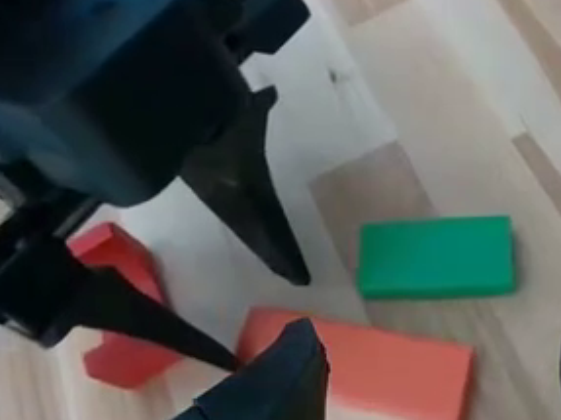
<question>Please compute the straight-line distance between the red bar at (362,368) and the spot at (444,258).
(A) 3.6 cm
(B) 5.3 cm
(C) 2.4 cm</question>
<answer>B</answer>
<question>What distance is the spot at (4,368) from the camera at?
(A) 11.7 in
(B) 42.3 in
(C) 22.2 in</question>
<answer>A</answer>
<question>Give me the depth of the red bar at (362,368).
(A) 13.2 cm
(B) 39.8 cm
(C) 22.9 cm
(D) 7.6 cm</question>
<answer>C</answer>
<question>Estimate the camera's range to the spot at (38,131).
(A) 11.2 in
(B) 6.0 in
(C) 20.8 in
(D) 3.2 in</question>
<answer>B</answer>
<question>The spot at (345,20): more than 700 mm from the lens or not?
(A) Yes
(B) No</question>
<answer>B</answer>
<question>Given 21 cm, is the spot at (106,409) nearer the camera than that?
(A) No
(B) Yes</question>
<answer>A</answer>
